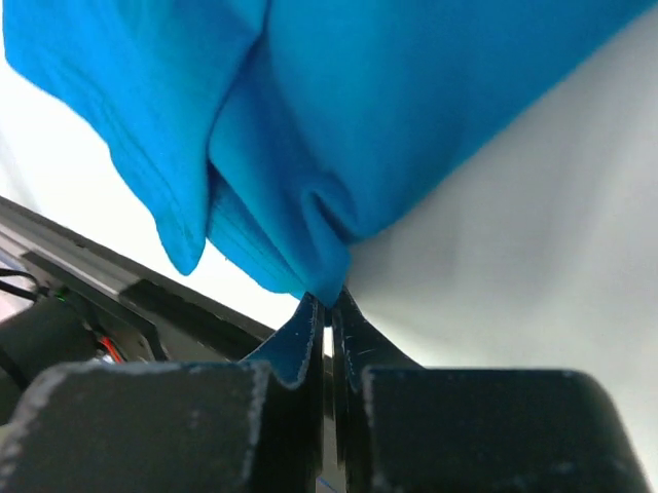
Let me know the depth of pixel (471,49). The camera is 84 mm from pixel (471,49).
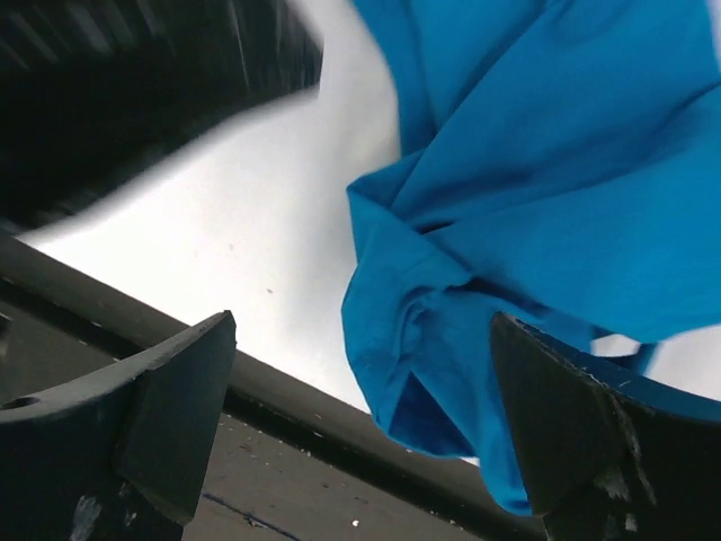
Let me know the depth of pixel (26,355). The camera is 288 mm from pixel (26,355).
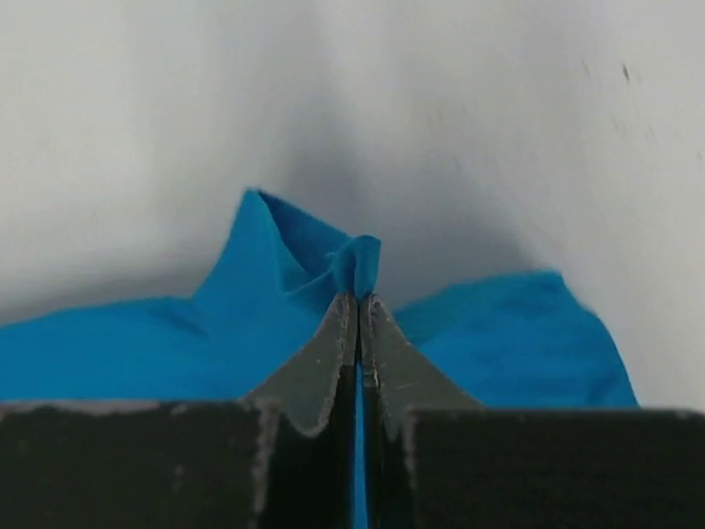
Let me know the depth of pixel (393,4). The camera is 326 mm from pixel (393,4).
